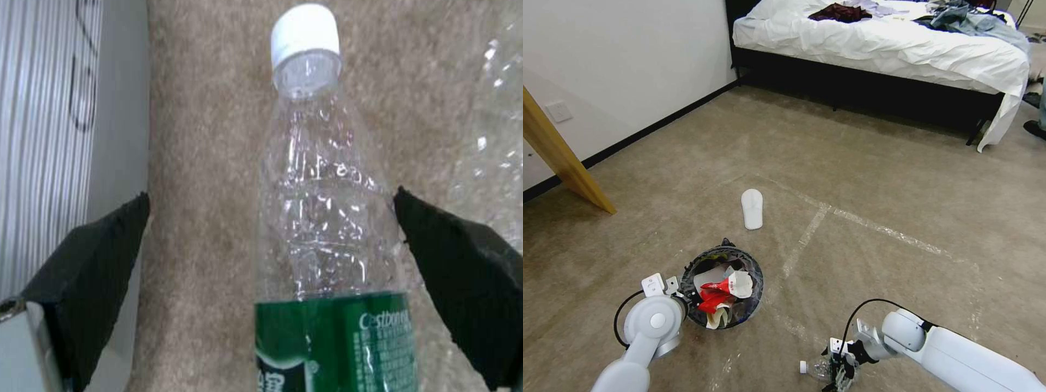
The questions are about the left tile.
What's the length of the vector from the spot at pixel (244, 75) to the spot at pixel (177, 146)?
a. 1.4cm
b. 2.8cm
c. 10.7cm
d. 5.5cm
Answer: d. 5.5cm
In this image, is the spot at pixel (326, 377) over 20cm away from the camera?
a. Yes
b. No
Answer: b. No
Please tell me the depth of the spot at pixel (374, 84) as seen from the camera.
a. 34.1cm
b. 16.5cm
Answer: b. 16.5cm
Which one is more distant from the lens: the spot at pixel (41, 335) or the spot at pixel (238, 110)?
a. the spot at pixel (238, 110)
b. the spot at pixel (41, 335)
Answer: a. the spot at pixel (238, 110)
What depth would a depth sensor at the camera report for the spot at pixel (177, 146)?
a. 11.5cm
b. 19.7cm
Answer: b. 19.7cm
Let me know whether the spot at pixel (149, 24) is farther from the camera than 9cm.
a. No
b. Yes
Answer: b. Yes
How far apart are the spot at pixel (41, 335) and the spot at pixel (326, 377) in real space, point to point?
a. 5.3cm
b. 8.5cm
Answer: b. 8.5cm
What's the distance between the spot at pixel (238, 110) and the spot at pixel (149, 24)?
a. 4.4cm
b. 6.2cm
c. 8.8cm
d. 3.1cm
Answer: c. 8.8cm
